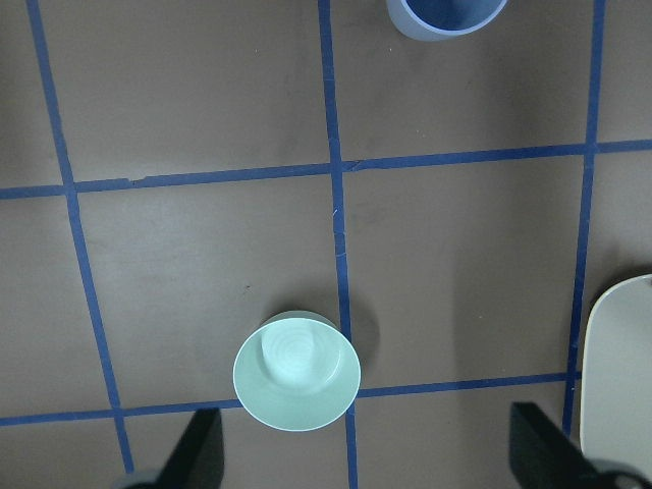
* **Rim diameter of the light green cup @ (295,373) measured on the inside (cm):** 11
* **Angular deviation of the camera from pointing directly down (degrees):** 16
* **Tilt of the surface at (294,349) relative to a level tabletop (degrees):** 0
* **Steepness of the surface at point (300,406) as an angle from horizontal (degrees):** 72
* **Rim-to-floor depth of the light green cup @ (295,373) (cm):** 4
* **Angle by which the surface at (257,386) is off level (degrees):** 67
